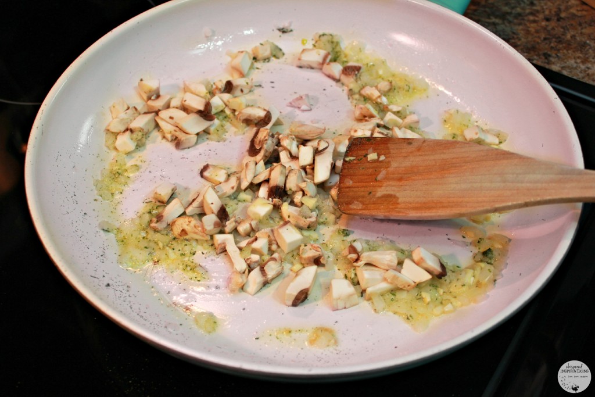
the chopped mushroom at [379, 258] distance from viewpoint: 37 cm.
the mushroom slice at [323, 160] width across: 1 cm.
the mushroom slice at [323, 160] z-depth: 41 cm.
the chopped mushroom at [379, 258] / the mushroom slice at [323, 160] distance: 7 cm.
